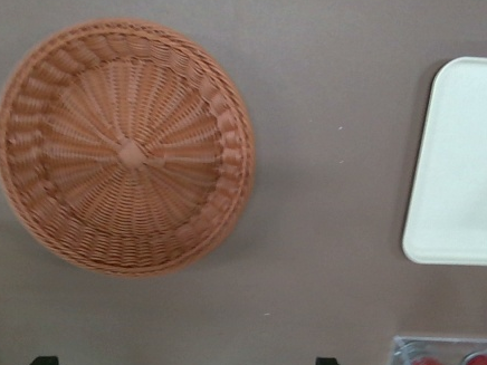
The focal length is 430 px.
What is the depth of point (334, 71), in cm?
51.5
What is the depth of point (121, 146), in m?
0.533
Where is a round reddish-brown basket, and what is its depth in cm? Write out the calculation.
Location: (124, 146)
Edges: (124, 19), (124, 275)
Apparent size = 275 − 19 = 256 px
True size ≈ 28.8 cm
Depth = focal length × true size ÷ apparent size = 430 × 28.8 ÷ 256 = 48.4 cm
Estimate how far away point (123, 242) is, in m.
0.558
